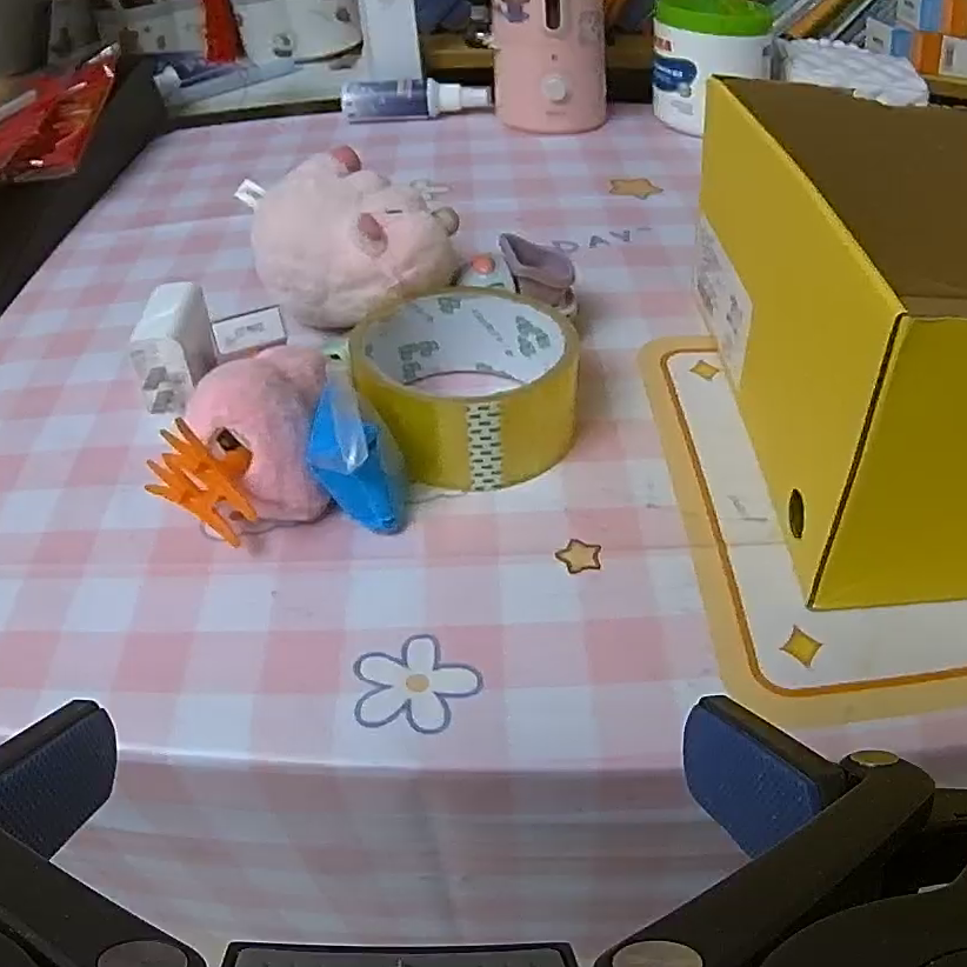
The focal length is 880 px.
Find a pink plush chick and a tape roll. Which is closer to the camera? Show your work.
Pink plush chick: at (344, 242), depth ≈ 36.2 cm
Tape roll: at (488, 439), depth ≈ 31.7 cm
Depths: 31.7 < 36.2
Closer: tape roll
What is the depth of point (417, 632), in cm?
28.7
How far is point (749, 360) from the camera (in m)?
0.335
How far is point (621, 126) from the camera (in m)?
0.618
